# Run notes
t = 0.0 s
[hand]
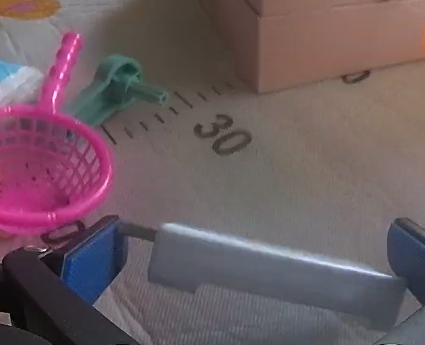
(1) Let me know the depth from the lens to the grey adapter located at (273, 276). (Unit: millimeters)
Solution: 139
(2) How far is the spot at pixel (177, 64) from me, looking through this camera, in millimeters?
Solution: 302
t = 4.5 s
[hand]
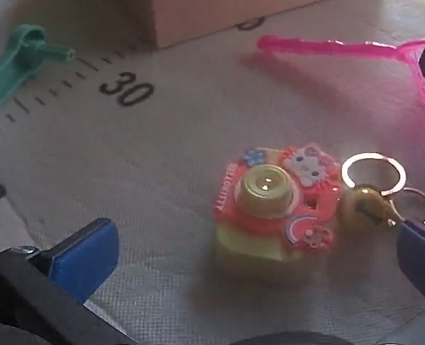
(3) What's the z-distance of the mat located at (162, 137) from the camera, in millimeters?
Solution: 229
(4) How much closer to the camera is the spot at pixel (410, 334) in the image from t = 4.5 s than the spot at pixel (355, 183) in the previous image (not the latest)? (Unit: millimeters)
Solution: 154
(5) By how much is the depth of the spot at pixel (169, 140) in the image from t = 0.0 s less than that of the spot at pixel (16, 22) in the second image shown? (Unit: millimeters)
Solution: 70
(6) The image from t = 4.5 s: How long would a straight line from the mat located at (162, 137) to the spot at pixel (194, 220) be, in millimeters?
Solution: 55
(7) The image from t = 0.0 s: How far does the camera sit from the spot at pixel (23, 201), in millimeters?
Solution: 222
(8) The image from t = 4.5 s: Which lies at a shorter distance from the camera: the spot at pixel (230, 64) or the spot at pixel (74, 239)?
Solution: spot at pixel (74, 239)
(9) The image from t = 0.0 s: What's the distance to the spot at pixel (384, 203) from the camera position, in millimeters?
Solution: 212
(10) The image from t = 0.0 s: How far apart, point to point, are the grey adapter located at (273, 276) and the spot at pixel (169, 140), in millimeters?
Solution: 129
